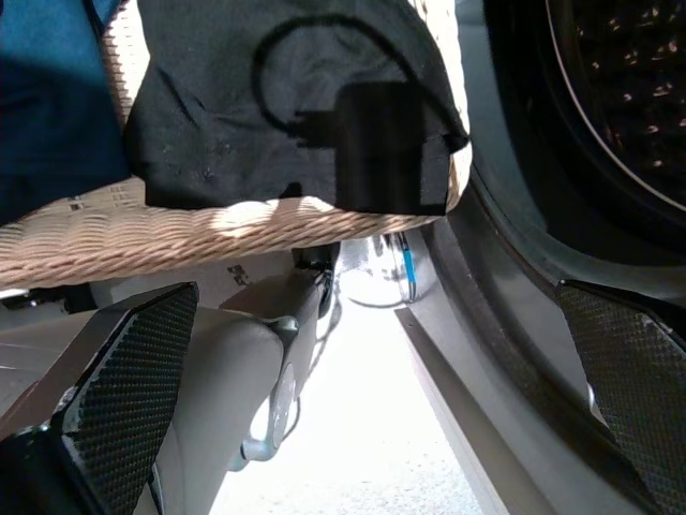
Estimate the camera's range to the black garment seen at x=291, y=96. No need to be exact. 22 cm
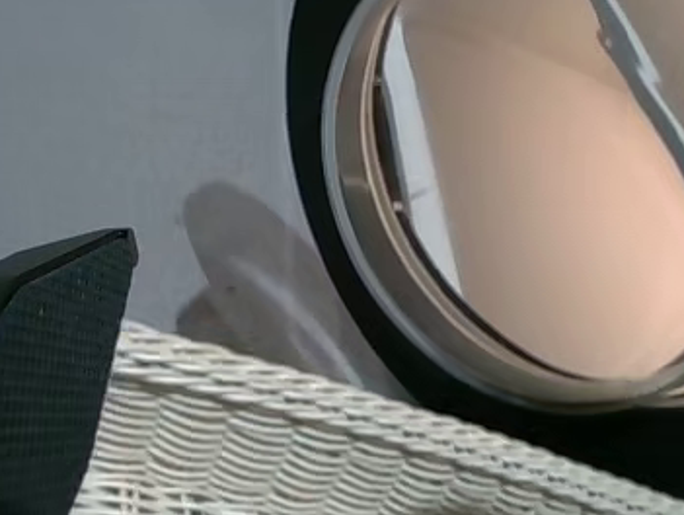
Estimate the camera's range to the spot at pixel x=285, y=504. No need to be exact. 29 cm
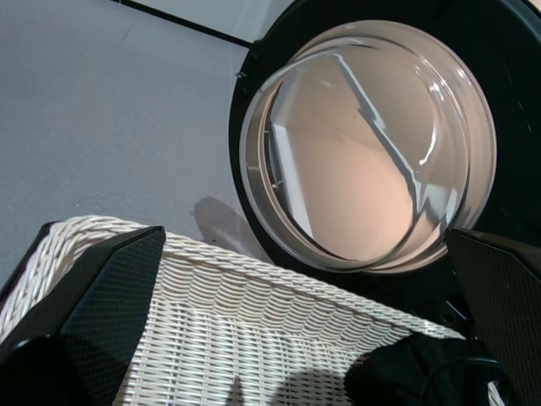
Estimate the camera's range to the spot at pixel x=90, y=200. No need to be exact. 65 cm
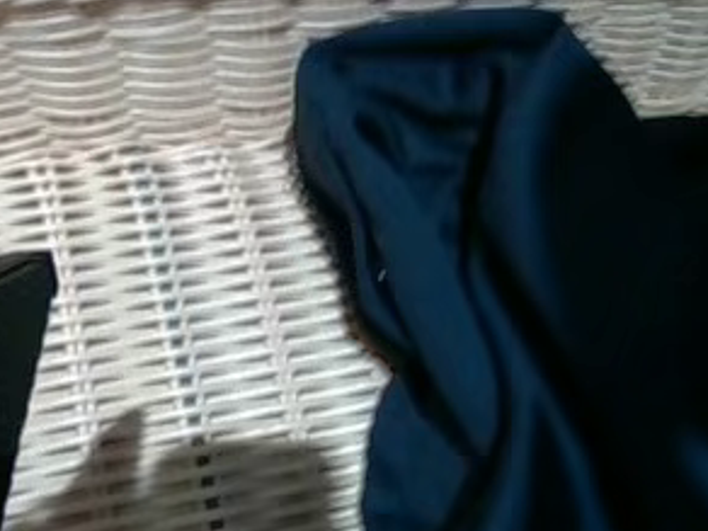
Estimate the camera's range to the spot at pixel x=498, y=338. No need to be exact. 20 cm
